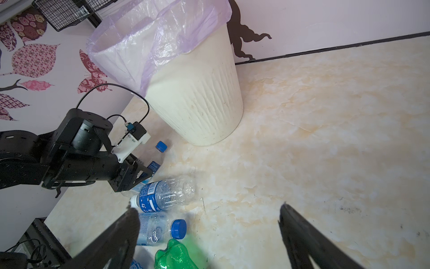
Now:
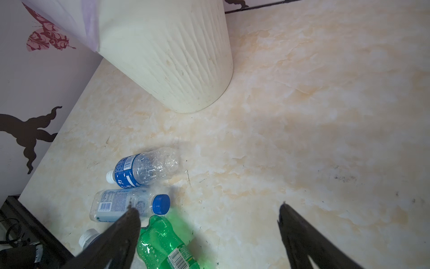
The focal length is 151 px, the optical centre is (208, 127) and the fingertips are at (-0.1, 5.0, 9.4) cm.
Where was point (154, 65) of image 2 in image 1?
[182, 108]
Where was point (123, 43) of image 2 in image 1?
[162, 94]
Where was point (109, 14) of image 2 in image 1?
[157, 77]
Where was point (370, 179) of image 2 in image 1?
[374, 211]
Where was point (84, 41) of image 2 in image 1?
[137, 93]
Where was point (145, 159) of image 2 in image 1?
[166, 185]
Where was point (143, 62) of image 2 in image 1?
[174, 106]
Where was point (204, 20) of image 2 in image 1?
[221, 77]
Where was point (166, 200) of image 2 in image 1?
[183, 225]
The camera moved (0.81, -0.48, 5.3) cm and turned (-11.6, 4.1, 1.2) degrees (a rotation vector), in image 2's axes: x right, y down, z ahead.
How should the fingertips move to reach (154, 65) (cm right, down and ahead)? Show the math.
In image 1: (182, 108)
Lens distortion: small
Without the rotation = (182, 108) rotated by (11.6, -4.1, -1.2) degrees = (168, 76)
Parallax in x = 168 − 154 = 14 px
Pixels from centre = 168 − 208 = -40 px
Depth = (focal length × move right − pixels from centre × move ahead) / parallax = (151 × 0.81 − (-40) × 5.3) / 14 = (122.31 − (-212)) / 14 = 334.31 / 14 = 23.9 cm
Right of the camera ≈ -8.6 cm
Down from the camera ≈ -9.1 cm
Offset = (right, down, depth) − fingertips = (-8.6, -9.1, 23.9) − (-0.1, 5.0, 9.4) = (-8.5, -14.1, 14.5) cm
Would closing now pinch that exact spot? no
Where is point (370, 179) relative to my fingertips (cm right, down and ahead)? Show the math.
In image 1: (374, 211)
Lens distortion: small
Without the rotation = (374, 211) rotated by (11.6, -4.1, -1.2) degrees = (342, 168)
Parallax in x = 342 − 370 = -28 px
Pixels from centre = 342 − 208 = 134 px
Depth = (focal length × move right − pixels from centre × move ahead) / parallax = (151 × 0.81 − 134 × 5.3) / (-28) = (122.31 − 710.2) / (-28) = -587.89 / (-28) = 21.0 cm
Right of the camera ≈ 22.6 cm
Down from the camera ≈ 6.8 cm
Offset = (right, down, depth) − fingertips = (22.6, 6.8, 21.0) − (-0.1, 5.0, 9.4) = (22.7, 1.8, 11.6) cm
Would closing now pinch that exact spot? no
